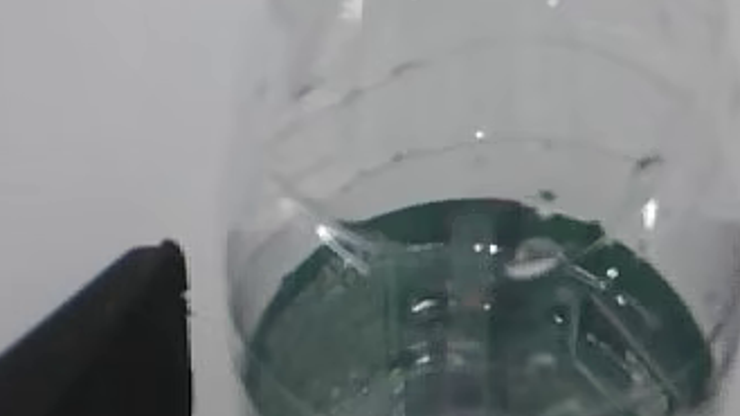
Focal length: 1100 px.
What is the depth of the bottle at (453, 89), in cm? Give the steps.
Actual size ≈ 14.1 cm
Edges: (255, 89), (738, 89)
Size in pixels = 738 - 255 = 483 px
Distance = focal length * actual size / size in pixels = 1100 * 14.1 / 483 = 32.1 cm
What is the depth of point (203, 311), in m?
0.249
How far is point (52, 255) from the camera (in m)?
0.261
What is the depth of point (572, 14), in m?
0.359
